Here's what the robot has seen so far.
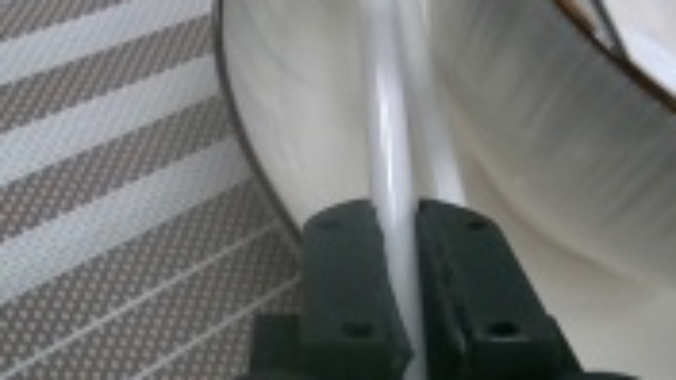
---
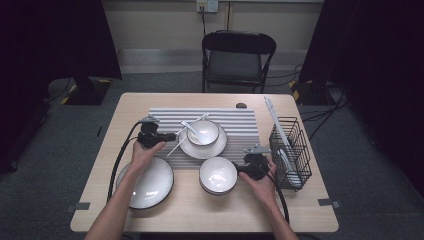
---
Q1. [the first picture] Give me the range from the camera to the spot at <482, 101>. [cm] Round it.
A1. 15

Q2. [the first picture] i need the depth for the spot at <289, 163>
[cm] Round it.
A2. 17

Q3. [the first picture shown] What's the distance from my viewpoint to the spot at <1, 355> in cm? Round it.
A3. 14

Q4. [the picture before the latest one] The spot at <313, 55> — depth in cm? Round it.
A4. 20

